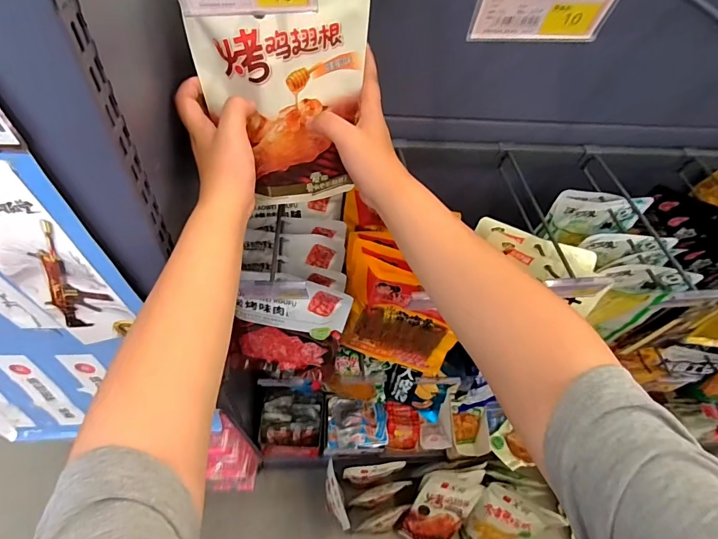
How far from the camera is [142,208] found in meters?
0.322

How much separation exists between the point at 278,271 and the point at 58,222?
0.272m

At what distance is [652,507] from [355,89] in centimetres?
39.3

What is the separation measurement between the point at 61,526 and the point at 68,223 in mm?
210

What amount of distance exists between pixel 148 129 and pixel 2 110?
0.109 m

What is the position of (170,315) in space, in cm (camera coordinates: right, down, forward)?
(-13.4, 3.2, 28.6)

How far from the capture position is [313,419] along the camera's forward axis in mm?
1090

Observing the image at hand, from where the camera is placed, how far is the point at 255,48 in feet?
1.209

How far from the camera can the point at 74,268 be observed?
14.03 inches

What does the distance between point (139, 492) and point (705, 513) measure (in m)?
0.281

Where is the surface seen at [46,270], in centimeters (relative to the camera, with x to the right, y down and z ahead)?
(-28.3, 0.1, 35.9)

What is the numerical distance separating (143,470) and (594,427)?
26.5 centimetres

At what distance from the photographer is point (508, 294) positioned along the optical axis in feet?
1.037

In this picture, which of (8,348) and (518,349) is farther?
(8,348)

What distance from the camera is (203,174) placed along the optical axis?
36.5cm

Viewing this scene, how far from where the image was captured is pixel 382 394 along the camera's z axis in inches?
35.64

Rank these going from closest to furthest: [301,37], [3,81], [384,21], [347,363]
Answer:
[3,81]
[301,37]
[384,21]
[347,363]

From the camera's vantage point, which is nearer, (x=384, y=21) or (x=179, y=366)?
(x=179, y=366)

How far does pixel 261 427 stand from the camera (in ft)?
3.501

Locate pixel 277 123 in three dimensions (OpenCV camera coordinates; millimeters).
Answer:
(-84, -149, 417)

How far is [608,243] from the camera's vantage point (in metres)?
0.650

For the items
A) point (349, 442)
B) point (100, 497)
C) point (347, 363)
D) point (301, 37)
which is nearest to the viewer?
point (100, 497)

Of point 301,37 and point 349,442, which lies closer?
point 301,37
